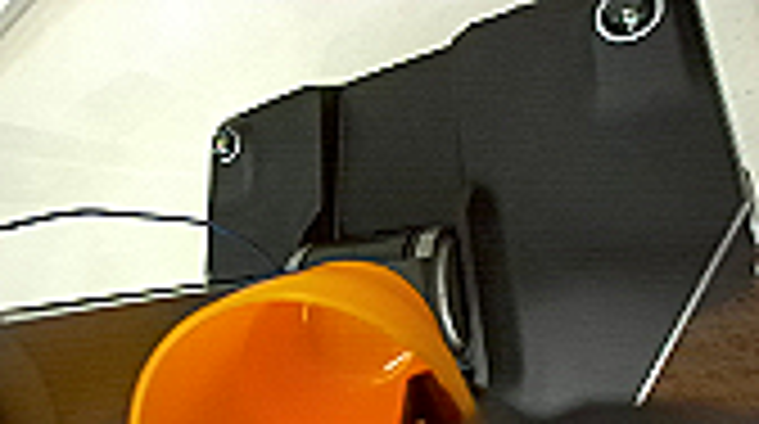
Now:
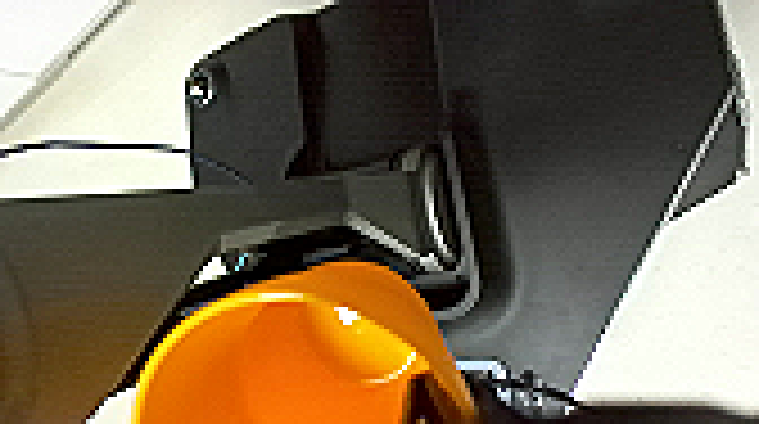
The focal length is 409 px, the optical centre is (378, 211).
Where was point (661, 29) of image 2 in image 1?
[676, 140]
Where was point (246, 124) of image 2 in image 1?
[266, 184]
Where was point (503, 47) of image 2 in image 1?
[522, 141]
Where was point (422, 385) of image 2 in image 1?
on the gripper
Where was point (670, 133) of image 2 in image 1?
[685, 241]
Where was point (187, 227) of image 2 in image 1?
hidden
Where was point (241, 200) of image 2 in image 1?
hidden
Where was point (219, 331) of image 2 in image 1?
on the gripper
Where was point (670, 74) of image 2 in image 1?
[685, 184]
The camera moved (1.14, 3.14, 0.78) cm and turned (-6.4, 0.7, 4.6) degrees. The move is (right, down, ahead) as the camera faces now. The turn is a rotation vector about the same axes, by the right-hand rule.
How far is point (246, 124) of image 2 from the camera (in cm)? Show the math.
Same point in image 1: (266, 184)
Lens distortion: small
With the camera's turn undone = (266, 184) rotated by (6.4, -0.7, -4.6) degrees = (255, 147)
Disparity in y = 147 - 124 = 23 px
Pixels from centre = 147 - 211 = -64 px
Depth = (focal length · move down - pixels from centre · move ahead) / disparity = (409 · 3.14 - (-64) · 0.78) / 23 = (1284.26 - (-49.92)) / 23 = 1334.18 / 23 = 58.0 cm
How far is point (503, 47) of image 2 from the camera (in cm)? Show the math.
Same point in image 1: (522, 141)
Lens distortion: small
With the camera's turn undone = (522, 141) rotated by (6.4, -0.7, -4.6) degrees = (512, 82)
Disparity in y = 82 - 47 = 35 px
Pixels from centre = 82 - 211 = -129 px
Depth = (focal length · move down - pixels from centre · move ahead) / disparity = (409 · 3.14 - (-129) · 0.78) / 35 = (1284.26 - (-100.62)) / 35 = 1384.88 / 35 = 39.6 cm
